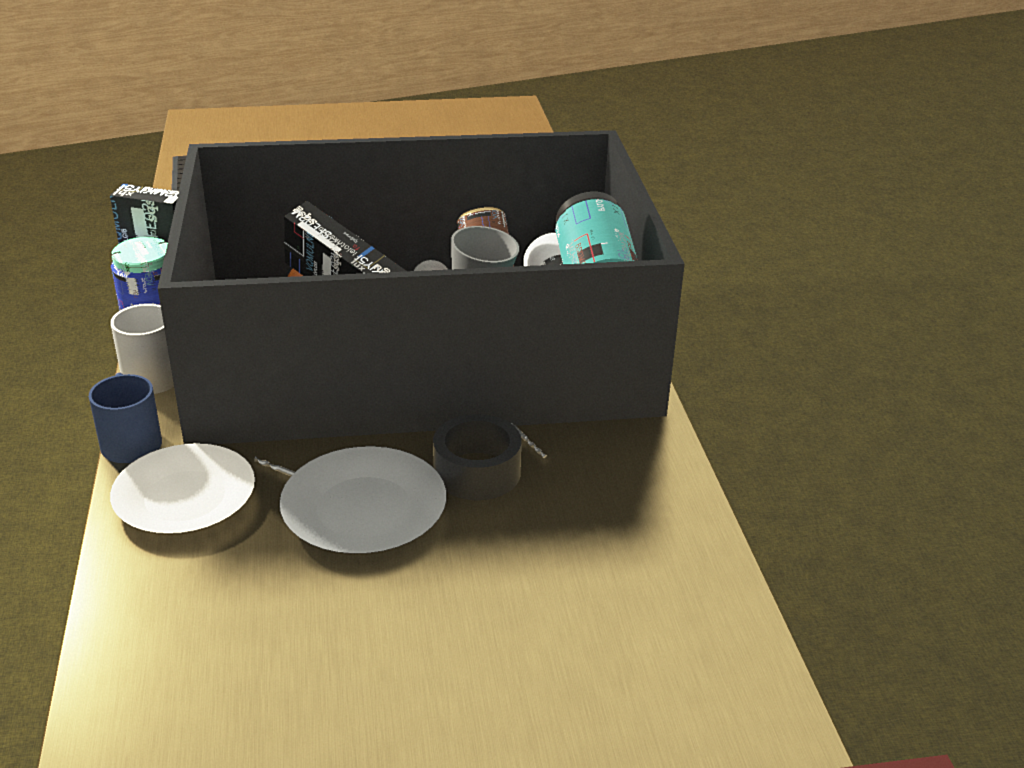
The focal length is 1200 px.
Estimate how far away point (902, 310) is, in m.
3.488
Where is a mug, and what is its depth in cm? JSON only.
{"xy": [143, 346], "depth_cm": 150.3}
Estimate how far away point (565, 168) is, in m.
1.740
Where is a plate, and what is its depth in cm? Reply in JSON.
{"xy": [363, 499], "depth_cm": 137.5}
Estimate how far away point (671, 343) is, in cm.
146.6
